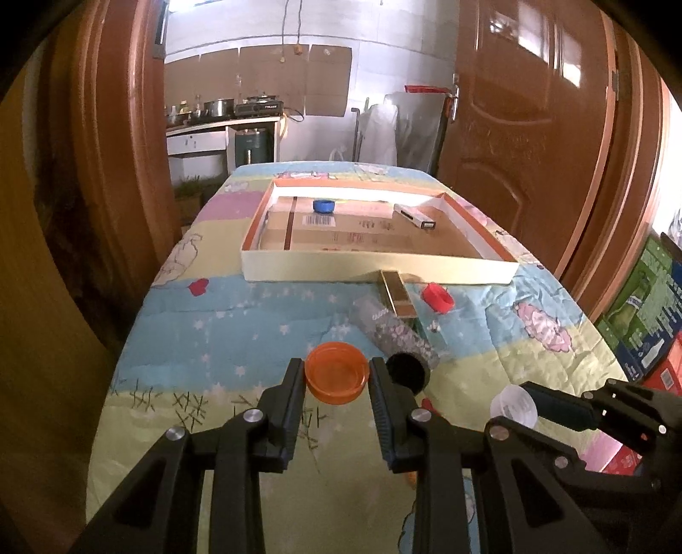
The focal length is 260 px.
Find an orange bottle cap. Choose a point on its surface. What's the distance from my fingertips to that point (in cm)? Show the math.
Where the fingertips would meet: at (337, 366), depth ≈ 13.1 cm
Orange bottle cap: at (337, 370), depth ≈ 11.8 cm
Ahead = object depth − fingertip depth = 11.8 − 13.1 = -1.3 cm
Right of the fingertips ≈ 0.0 cm
Down from the fingertips ≈ -0.1 cm
Straight-line distance = √(ahead² + right² + down²) = √((-1.3)² + 0.0² + (-0.1)²) = 1.3 cm
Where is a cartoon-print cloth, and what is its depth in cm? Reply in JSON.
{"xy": [212, 337], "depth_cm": 18.1}
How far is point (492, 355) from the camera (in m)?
0.19
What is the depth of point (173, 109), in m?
1.39
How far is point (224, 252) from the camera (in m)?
0.27
